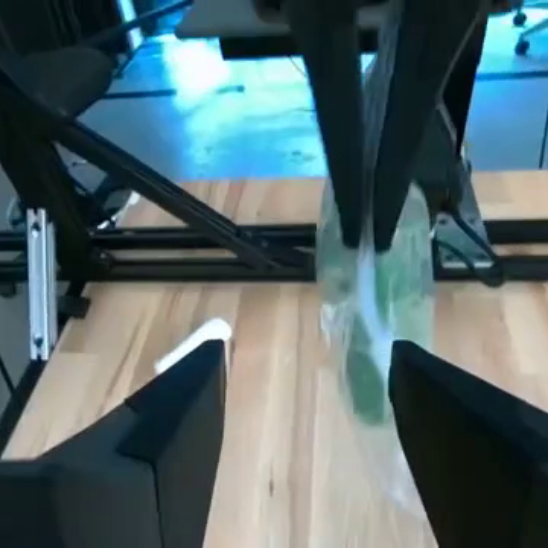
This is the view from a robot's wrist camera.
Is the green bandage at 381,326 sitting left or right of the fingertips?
right

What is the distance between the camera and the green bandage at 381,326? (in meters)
0.130

